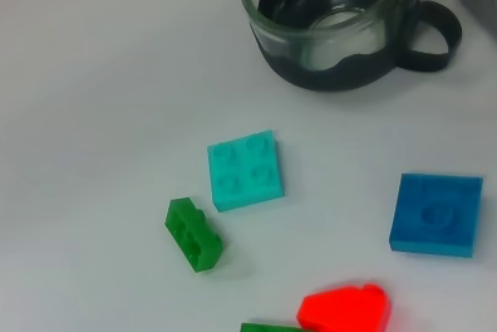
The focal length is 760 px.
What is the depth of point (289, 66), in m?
0.344
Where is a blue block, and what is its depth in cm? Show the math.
Position in the image: (437, 204)
Opposite edges: (396, 209), (477, 218)
Apparent size = sqrt((477 - 396)^2 + (218 - 209)^2) = 81 px
True size ≈ 3.1 cm
Depth = focal length * true size / apparent size = 760 * 3.1 / 81 = 29.1 cm
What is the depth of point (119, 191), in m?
0.375
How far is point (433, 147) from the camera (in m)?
0.330
